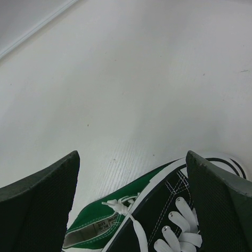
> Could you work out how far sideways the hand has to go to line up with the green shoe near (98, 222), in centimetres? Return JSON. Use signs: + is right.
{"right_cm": -4.7}
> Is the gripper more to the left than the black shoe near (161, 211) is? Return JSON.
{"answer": true}
